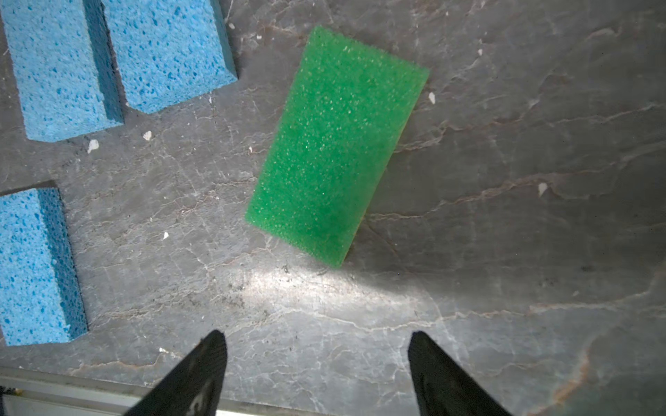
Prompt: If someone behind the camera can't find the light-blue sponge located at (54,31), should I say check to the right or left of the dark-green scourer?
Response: Left.

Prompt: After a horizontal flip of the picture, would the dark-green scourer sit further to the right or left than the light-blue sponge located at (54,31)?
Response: Left.

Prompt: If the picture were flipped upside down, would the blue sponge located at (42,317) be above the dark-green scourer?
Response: Yes.

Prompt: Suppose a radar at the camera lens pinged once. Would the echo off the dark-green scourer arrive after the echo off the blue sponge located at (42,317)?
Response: No.

